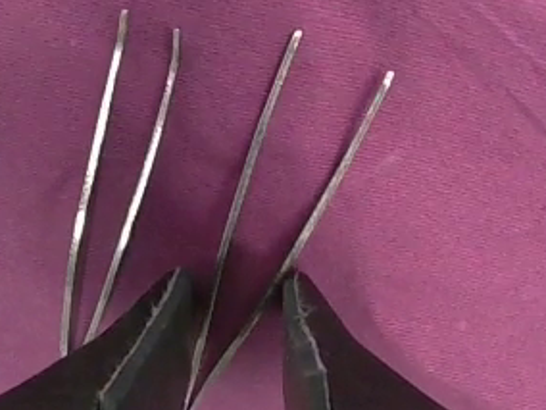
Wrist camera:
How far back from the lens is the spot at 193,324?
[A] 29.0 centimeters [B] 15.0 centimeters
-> [B] 15.0 centimeters
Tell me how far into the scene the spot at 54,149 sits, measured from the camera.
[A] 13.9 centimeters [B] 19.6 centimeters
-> [A] 13.9 centimeters
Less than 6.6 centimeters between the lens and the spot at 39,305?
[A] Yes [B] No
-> [B] No
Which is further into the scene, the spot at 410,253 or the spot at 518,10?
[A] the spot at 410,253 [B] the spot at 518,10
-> [A] the spot at 410,253
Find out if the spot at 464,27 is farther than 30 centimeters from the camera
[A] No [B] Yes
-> [A] No
